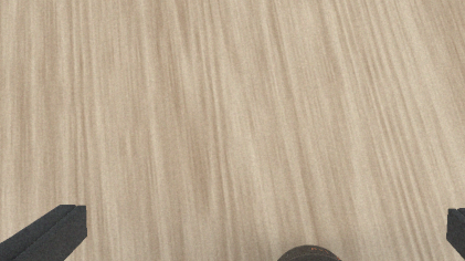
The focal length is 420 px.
you're the gripper. is the point at column 321, row 223 less than 0.3 m from your fingertips? Answer in JSON.
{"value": true}
In 3D, how far are the fingertips from the point at column 292, row 185, in metres? No need to be exact. Answer in JSON.
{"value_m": 0.19}
